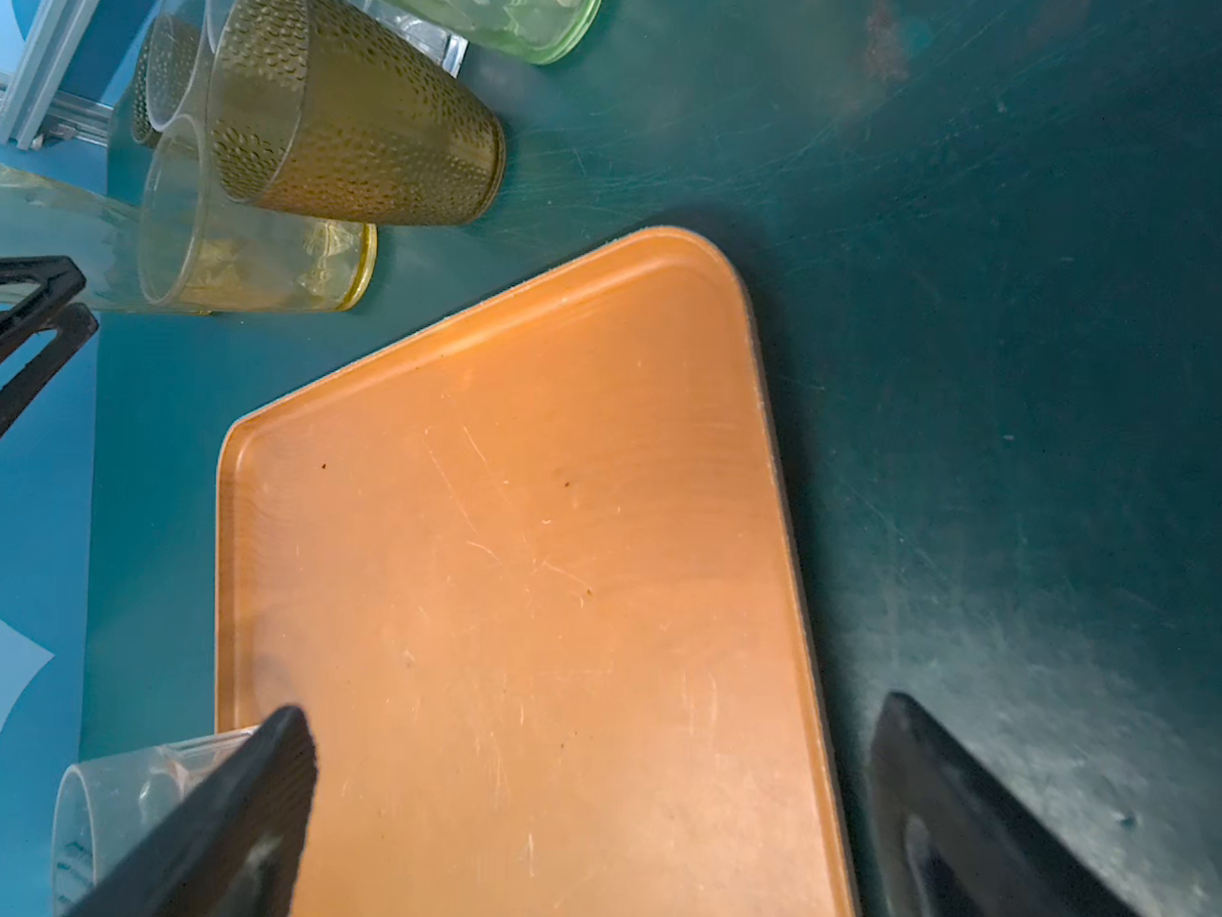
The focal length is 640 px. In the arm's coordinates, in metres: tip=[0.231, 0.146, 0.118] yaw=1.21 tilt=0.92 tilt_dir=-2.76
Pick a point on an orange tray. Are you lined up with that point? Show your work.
Orange tray: pixel (505, 564)
Spot straight below the gripper: (834, 617)
Error right in the picture: about -0.127 m
Error up in the picture: about 0.005 m
Picture right, in the arm's axes = (cos(yaw), sin(yaw)) = (cos(1.21), sin(1.21)) = (0.353, 0.936)
Picture up, in the arm's axes = (-sin(yaw), cos(yaw)) = (-0.936, 0.353)
Move = error right * picture right + error up * picture up = -0.127 * (0.353, 0.936) + 0.005 * (-0.936, 0.353) = (-0.050, -0.117) m
New position = tip + move = (0.231, 0.146) + (-0.050, -0.117) = (0.181, 0.029) m
Length of the move = sqrt((-0.050)^2 + (-0.117)^2) = 0.127 m
Lined up (within 0.02 m)? 0.127 >= 0.02, so no
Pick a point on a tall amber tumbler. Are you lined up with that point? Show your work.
Tall amber tumbler: pixel (345, 131)
Spot straight below the gripper: (834, 617)
Error right in the picture: about -0.122 m
Error up in the picture: about 0.143 m
Picture right, in the arm's axes = (cos(yaw), sin(yaw)) = (cos(1.21), sin(1.21)) = (0.353, 0.936)
Picture up, in the arm's axes = (-sin(yaw), cos(yaw)) = (-0.936, 0.353)
Move = error right * picture right + error up * picture up = -0.122 * (0.353, 0.936) + 0.143 * (-0.936, 0.353) = (-0.177, -0.064) m
New position = tip + move = (0.231, 0.146) + (-0.177, -0.064) = (0.054, 0.082) m
Length of the move = sqrt((-0.177)^2 + (-0.064)^2) = 0.188 m
Lined up (within 0.02 m)? 0.188 >= 0.02, so no
